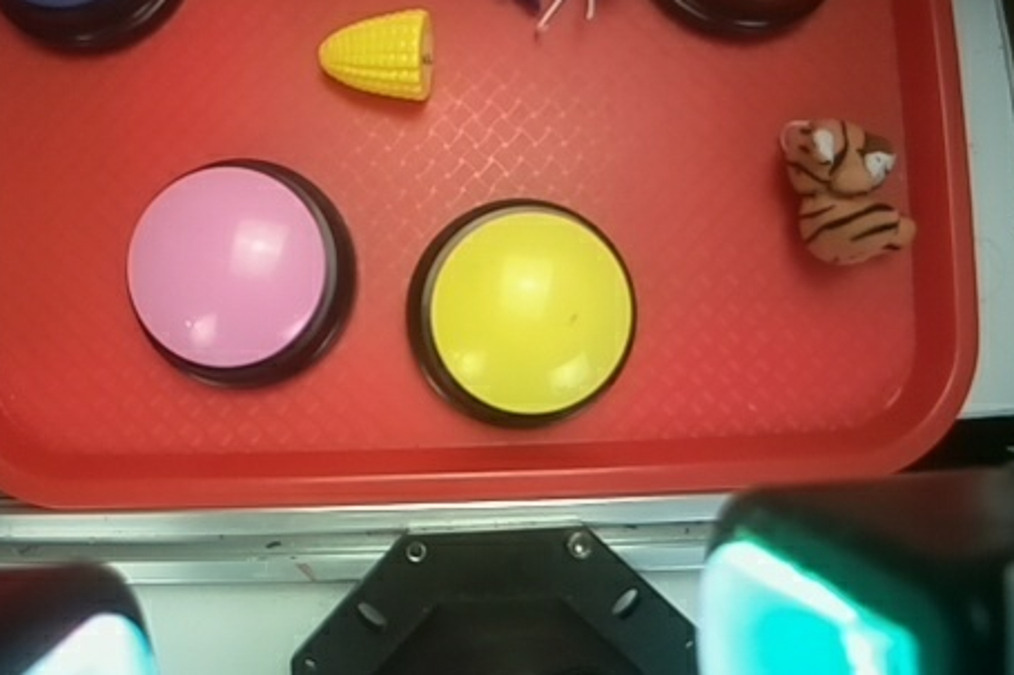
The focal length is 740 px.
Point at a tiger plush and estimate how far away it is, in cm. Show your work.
Position in the image: (845, 197)
Edges: (833, 119), (863, 261)
Size in pixels = √((863 − 833)² + (261 − 119)²) = 145 px
True size ≈ 5.2 cm
Depth = focal length × true size ÷ size in pixels = 740 × 5.2 ÷ 145 = 26.5 cm
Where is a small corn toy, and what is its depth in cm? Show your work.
Position in the image: (379, 52)
Edges: (376, 16), (376, 94)
Size in pixels = 94 − 16 = 78 px
True size ≈ 2.7 cm
Depth = focal length × true size ÷ size in pixels = 740 × 2.7 ÷ 78 = 25.6 cm
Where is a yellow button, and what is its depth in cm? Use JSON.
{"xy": [522, 310], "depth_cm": 25.3}
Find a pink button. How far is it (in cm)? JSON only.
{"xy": [232, 270], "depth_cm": 25.2}
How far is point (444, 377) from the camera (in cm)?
26.5
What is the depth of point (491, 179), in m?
0.287
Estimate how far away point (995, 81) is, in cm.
29.6
